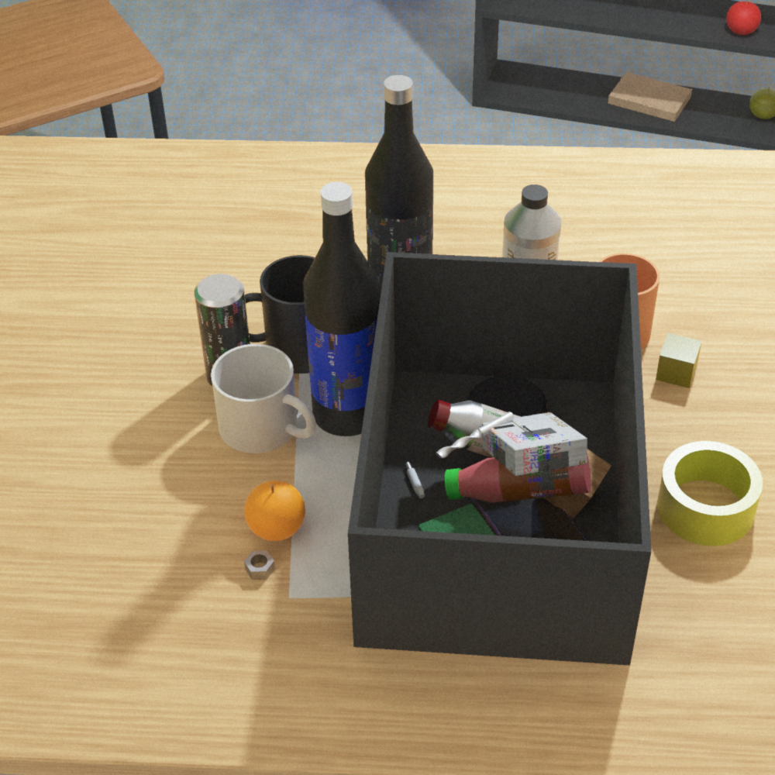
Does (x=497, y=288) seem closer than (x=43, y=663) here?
No

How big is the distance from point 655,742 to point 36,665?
576 mm

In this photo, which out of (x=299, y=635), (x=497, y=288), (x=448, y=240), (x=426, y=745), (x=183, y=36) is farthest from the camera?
(x=183, y=36)

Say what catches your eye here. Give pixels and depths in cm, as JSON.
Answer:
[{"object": "bottle", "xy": [398, 184], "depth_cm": 154.4}]

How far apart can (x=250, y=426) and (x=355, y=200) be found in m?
0.453

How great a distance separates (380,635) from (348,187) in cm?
42.6

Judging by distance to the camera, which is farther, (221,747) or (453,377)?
(453,377)

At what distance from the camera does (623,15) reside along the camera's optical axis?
10.923 feet

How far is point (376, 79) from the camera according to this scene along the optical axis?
3633 millimetres

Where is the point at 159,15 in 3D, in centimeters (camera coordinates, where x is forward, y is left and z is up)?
(386.6, 61.6, 100.4)

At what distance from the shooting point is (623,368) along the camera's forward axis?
4.870 feet

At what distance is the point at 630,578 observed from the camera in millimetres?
1245

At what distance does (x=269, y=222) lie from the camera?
1813 mm

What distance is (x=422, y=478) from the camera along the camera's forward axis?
1501 mm

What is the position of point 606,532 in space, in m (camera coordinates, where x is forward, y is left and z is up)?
(1.447, -0.221, -0.146)

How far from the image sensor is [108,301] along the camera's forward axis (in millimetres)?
1710

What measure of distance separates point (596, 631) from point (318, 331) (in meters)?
0.408

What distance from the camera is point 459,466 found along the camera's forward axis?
59.52 inches
